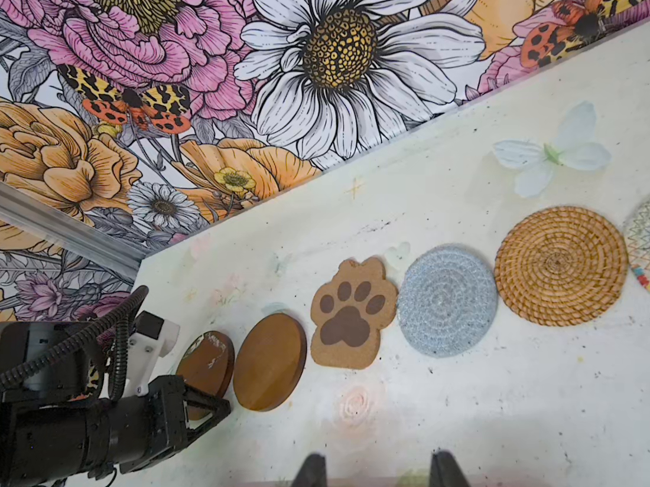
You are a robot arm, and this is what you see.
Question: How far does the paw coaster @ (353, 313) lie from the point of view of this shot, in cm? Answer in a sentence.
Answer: From where the picture was taken, the paw coaster @ (353, 313) is about 44.4 cm away.

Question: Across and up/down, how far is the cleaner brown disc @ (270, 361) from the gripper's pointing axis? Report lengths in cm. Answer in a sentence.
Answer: The sideways and vertical offset from the gripper's axis to the cleaner brown disc @ (270, 361) is 12.2 cm left and 24.1 cm down.

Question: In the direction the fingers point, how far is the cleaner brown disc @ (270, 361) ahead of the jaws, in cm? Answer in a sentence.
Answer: Only counting the approach direction, the cleaner brown disc @ (270, 361) is forward of the fingertip plane by 30.8 cm.

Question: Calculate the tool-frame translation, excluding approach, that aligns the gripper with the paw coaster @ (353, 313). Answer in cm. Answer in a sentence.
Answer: To center the paw coaster @ (353, 313) on the tool axis, the gripper moves 2.1 cm left and 17.4 cm down.

